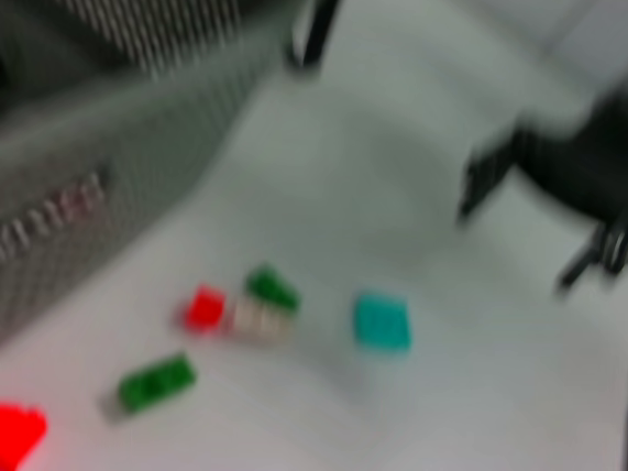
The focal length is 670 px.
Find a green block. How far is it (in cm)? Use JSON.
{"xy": [167, 378], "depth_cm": 31.4}
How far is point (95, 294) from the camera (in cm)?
33.6
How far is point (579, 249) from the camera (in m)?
0.599
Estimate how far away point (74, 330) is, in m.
0.318
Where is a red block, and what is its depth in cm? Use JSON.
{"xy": [206, 310], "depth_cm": 34.7}
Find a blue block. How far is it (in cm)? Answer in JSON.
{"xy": [382, 327], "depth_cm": 39.9}
